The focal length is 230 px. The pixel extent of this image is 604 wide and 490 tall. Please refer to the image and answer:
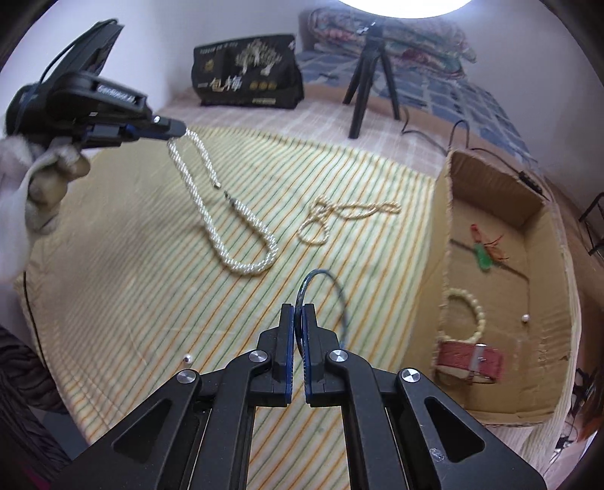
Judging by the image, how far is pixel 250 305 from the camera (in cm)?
18.8

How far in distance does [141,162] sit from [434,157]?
477mm

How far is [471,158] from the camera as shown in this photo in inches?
7.80

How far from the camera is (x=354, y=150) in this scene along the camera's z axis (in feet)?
0.925

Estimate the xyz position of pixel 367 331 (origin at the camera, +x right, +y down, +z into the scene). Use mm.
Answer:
(56, 65, 173)

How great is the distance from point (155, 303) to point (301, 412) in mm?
163

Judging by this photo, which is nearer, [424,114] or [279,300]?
[279,300]

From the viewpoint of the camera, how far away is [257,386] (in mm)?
66

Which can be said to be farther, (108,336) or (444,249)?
(108,336)

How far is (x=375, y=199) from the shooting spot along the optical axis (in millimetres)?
245

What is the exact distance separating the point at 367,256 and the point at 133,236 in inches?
10.53

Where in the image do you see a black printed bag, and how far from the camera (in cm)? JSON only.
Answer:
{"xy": [245, 75], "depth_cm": 34.2}

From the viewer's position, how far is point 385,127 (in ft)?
1.111

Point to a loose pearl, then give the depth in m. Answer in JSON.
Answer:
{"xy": [187, 357], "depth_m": 0.162}

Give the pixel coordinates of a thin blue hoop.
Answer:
(341, 301)

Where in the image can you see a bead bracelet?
(471, 305)

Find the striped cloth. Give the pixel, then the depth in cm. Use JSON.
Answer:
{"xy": [150, 301], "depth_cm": 19.1}

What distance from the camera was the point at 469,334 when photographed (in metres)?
0.155

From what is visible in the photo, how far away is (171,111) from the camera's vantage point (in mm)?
423

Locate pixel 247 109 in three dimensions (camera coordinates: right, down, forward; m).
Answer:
(-0.096, -0.274, 0.383)

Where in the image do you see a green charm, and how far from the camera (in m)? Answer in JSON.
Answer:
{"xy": [483, 259], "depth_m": 0.191}

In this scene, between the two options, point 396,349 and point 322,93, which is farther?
point 322,93

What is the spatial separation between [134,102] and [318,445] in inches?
11.65
